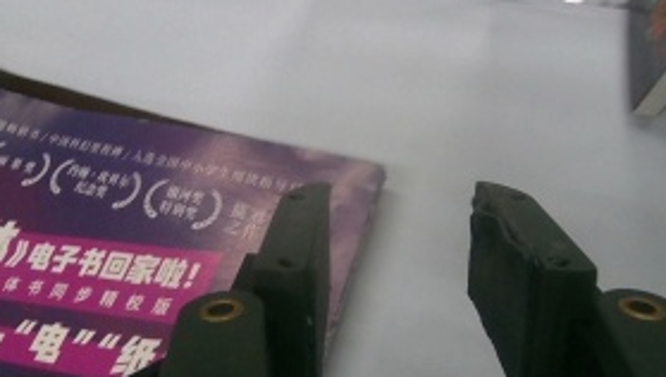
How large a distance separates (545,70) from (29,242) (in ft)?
0.59

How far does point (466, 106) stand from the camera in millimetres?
173

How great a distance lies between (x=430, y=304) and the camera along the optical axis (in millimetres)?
144

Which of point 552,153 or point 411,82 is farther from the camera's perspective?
point 411,82

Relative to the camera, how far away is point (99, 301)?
0.16m

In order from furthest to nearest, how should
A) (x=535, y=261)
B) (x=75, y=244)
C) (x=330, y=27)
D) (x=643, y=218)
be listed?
1. (x=330, y=27)
2. (x=75, y=244)
3. (x=643, y=218)
4. (x=535, y=261)

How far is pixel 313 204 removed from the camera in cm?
9.2

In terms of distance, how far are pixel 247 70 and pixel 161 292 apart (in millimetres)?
94

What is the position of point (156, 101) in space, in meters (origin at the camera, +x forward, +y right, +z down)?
(0.208, -0.069, -0.034)

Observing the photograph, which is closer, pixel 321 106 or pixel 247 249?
pixel 247 249

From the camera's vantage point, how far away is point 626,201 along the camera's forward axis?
0.14m

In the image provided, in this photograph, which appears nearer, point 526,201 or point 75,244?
point 526,201

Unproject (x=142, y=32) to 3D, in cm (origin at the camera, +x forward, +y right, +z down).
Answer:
(23.3, -8.4, -6.9)

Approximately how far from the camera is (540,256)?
0.07 m

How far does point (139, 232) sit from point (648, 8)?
177 millimetres

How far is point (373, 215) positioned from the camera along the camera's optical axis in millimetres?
161

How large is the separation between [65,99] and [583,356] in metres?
0.21

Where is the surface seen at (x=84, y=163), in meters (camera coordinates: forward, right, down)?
(0.181, -0.085, -0.009)

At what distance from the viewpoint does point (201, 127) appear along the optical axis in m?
0.20

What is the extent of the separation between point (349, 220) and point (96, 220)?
8.1 centimetres

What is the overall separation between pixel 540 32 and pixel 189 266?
14.2 centimetres

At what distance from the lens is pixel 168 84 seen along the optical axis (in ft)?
0.69

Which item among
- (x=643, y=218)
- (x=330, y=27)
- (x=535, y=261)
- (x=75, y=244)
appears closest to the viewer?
(x=535, y=261)
